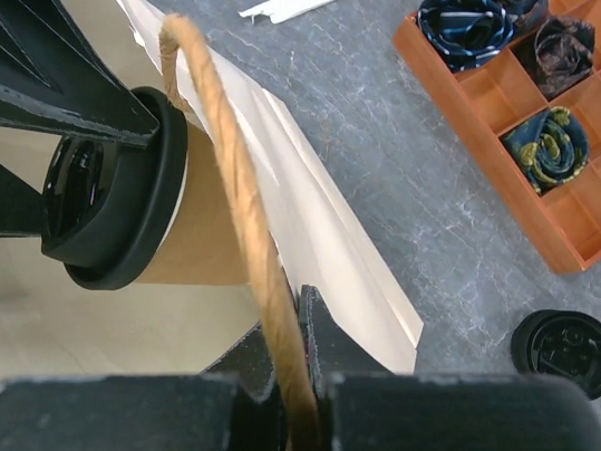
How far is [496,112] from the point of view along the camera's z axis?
1.773 feet

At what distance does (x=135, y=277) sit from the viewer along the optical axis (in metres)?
0.165

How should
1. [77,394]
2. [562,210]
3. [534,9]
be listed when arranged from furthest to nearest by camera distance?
[562,210]
[534,9]
[77,394]

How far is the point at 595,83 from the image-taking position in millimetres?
523

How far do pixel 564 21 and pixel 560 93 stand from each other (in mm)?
79

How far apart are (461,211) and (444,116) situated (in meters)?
0.119

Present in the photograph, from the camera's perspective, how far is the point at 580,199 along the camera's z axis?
0.525 metres

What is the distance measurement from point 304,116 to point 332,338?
44.0 cm

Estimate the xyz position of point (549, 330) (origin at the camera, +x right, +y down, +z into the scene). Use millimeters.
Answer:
(257, 109, 443)

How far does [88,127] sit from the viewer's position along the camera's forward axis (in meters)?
0.140

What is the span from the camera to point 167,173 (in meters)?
0.156

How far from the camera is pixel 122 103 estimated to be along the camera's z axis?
154 mm

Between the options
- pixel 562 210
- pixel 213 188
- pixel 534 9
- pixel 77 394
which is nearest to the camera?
pixel 77 394

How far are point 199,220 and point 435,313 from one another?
0.364 meters

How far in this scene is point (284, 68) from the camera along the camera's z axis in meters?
0.518

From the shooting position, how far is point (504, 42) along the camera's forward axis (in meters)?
0.475

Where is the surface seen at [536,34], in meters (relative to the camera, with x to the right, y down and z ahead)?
(0.268, -0.216, 0.490)

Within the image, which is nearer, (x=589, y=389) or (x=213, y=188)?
(x=213, y=188)

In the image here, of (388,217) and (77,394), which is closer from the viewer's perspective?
(77,394)

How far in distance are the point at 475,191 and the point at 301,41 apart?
0.276 metres

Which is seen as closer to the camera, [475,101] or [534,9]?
[534,9]

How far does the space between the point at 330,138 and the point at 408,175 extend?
10.1 cm

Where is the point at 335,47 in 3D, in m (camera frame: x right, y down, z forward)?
(0.042, -0.216, 0.533)
